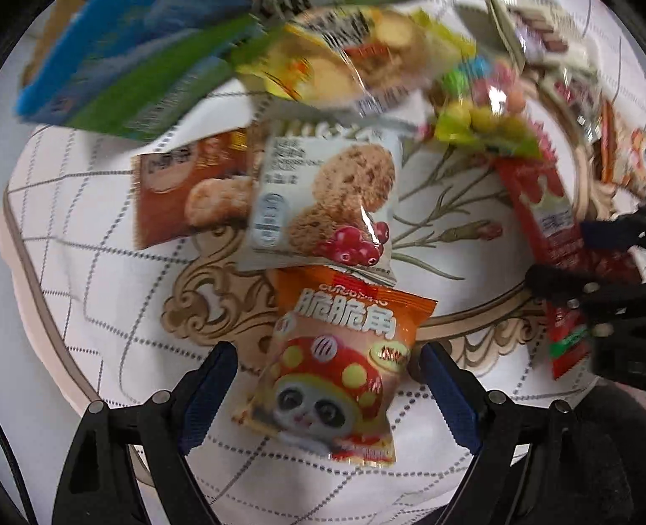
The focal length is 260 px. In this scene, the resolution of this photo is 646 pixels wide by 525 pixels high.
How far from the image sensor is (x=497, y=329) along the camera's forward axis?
0.11m

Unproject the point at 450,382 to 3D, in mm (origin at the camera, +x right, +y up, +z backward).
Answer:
(46, -42, -77)

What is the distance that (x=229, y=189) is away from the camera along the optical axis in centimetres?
12.6

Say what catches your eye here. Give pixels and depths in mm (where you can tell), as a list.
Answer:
- brown pastry pack (186,192): 127 mm
- orange mushroom-cat snack pack (333,372)

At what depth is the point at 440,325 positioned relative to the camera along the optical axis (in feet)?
0.37

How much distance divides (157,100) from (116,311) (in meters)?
0.13

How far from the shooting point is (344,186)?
119 millimetres

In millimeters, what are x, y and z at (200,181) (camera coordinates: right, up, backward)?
(-68, 45, -127)

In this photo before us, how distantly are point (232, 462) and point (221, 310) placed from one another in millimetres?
97

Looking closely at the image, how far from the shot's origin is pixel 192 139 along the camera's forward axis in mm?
129

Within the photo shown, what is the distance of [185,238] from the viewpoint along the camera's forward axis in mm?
126

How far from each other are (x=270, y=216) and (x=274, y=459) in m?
0.13

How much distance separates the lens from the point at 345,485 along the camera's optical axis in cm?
10.5

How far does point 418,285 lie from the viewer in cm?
11.6

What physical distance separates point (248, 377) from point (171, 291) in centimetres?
6.2
